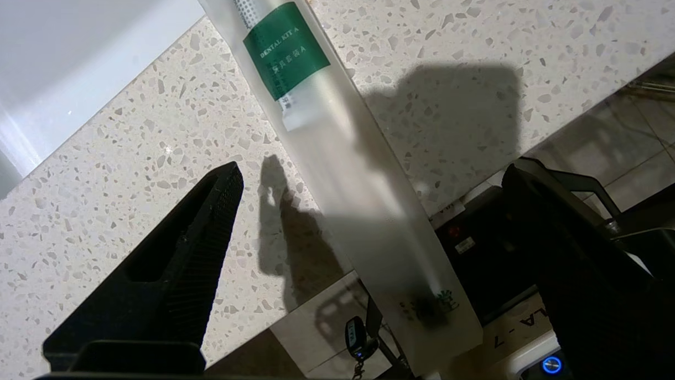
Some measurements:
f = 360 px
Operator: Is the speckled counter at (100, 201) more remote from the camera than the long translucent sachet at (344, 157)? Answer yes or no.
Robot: Yes.
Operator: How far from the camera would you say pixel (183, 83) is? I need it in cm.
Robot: Pixel (183, 83) sits about 16.5 centimetres away.
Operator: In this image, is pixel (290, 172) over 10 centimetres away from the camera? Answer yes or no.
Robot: Yes.
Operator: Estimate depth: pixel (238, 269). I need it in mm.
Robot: It's roughly 173 millimetres from the lens.
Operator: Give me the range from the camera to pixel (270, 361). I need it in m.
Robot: Roughly 1.100 metres from the viewpoint.
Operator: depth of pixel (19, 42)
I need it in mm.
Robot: Maybe 321 millimetres.
